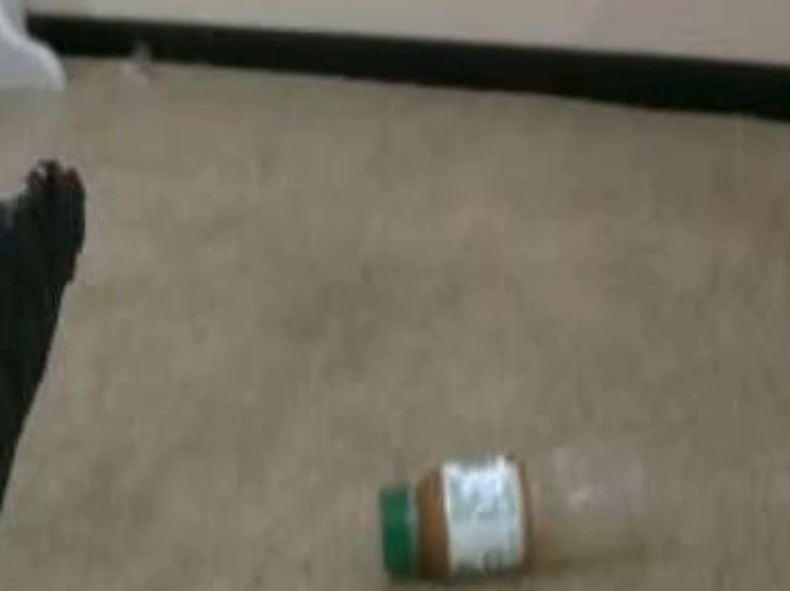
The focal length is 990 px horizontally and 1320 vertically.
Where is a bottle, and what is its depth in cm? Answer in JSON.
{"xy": [499, 515], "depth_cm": 58.8}
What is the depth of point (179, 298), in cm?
90.2
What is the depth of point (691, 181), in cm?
103.3
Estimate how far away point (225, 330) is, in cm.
85.5
